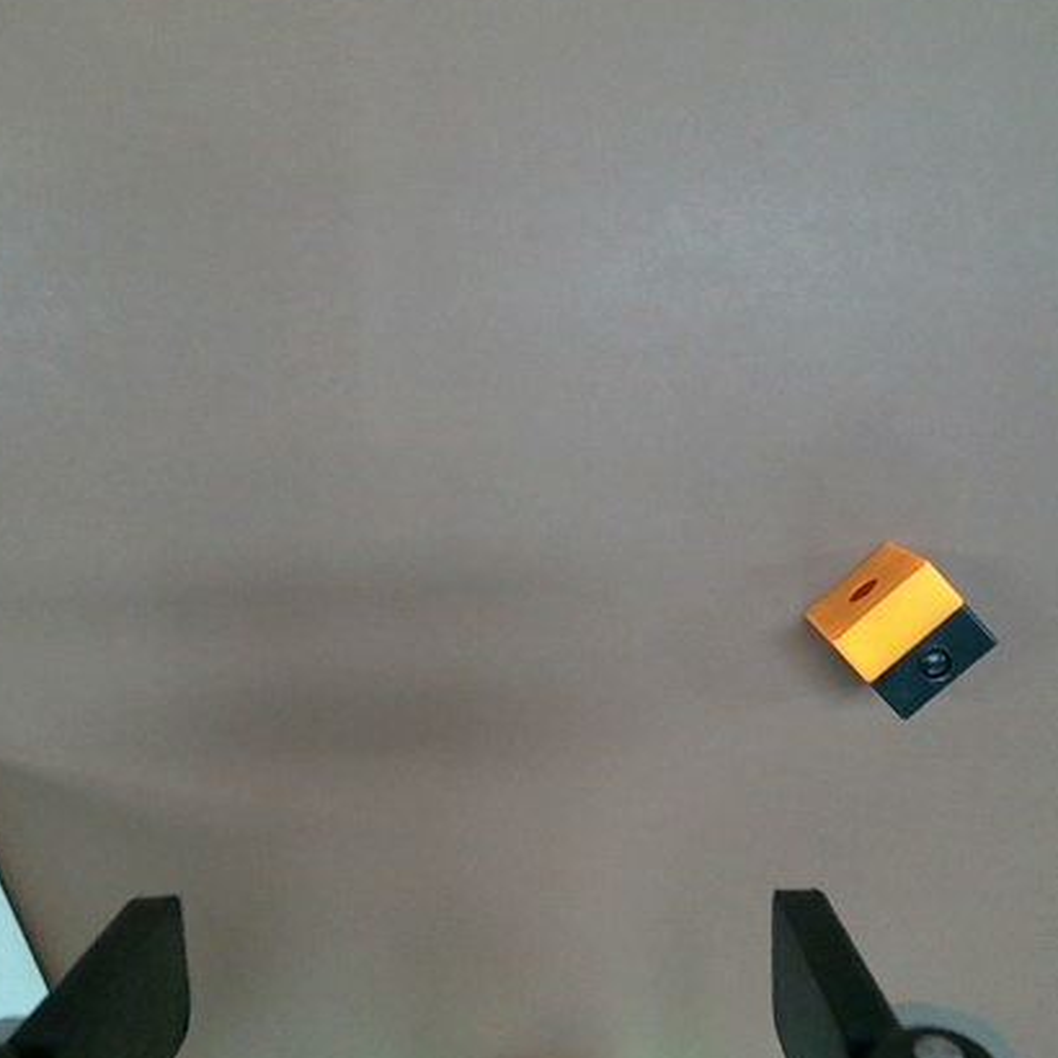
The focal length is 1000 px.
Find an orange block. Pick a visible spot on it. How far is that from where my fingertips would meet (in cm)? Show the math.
Where the fingertips would meet: pixel (480, 907), depth ≈ 16.4 cm
Orange block: pixel (896, 597), depth ≈ 56.9 cm
Ahead = object depth - fingertip depth = 56.9 - 16.4 = 40.5 cm
Right of the fingertips ≈ 21.1 cm
Down from the fingertips ≈ -2.9 cm
Total distance = √(ahead² + right² + down²) = √(40.5² + 21.1² + (-2.9)²) = 45.8 cm
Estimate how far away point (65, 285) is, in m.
0.623
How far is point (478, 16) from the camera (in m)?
0.589
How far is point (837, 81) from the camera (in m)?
0.589
